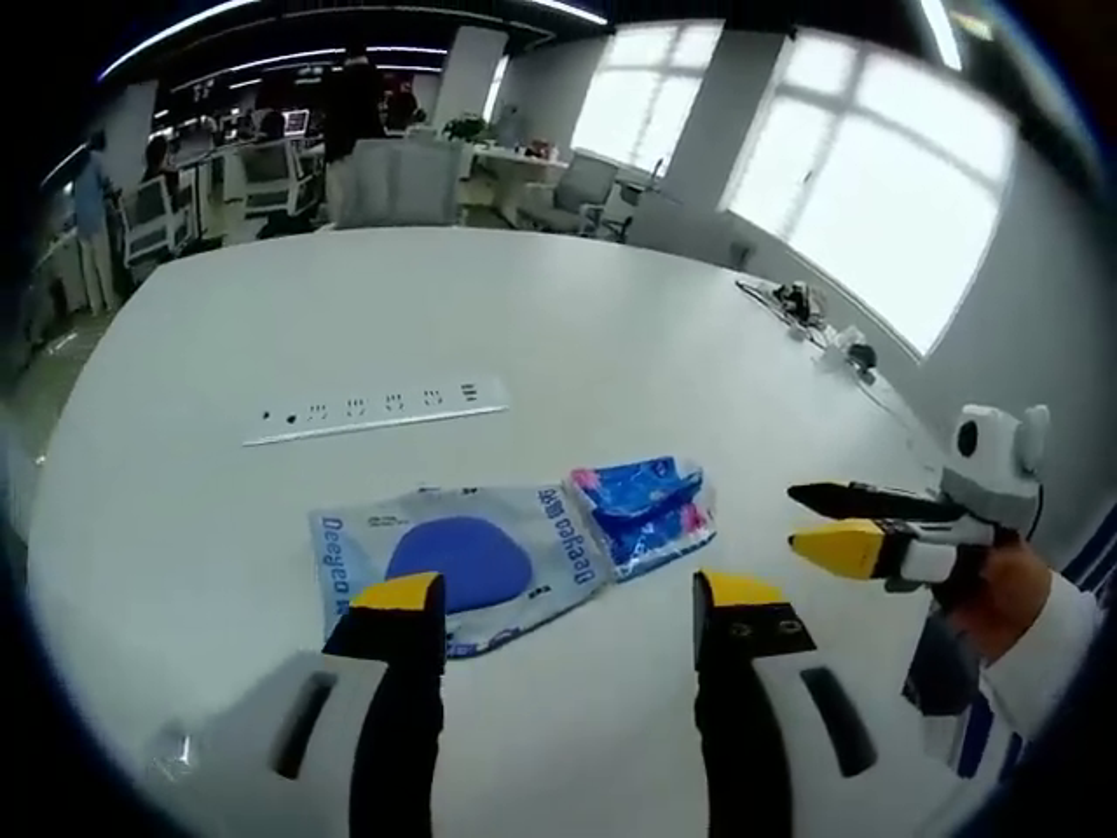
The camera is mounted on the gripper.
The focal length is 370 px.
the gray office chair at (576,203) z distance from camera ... 2510 mm
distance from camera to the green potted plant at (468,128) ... 2440 mm
